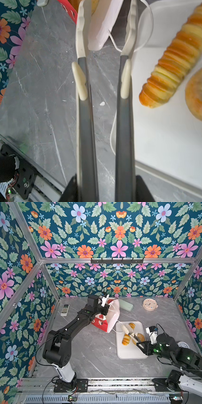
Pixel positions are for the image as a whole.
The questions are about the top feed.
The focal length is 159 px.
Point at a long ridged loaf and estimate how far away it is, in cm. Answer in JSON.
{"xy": [187, 54], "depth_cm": 25.5}
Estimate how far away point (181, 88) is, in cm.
27.3
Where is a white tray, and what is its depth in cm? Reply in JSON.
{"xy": [199, 164], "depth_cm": 23.4}
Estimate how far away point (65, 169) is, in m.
0.371
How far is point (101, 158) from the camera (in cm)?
32.7
